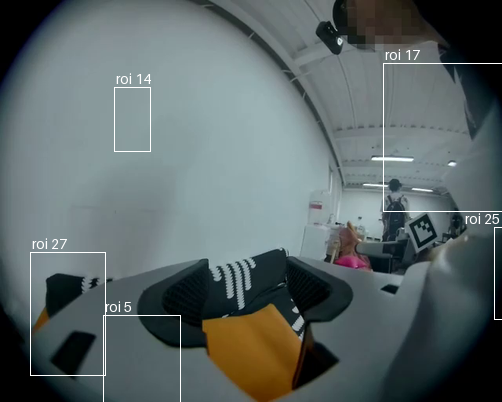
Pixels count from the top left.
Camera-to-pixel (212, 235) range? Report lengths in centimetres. 53.7 cm
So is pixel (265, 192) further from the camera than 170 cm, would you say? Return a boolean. false
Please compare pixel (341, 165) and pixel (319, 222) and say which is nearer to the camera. pixel (319, 222)
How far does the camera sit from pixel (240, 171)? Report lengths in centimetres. 63.4 cm
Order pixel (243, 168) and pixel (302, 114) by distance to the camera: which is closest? pixel (243, 168)
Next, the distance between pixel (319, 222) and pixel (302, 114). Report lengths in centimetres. 141.4 cm
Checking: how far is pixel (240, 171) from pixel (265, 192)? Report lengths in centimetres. 23.6 cm
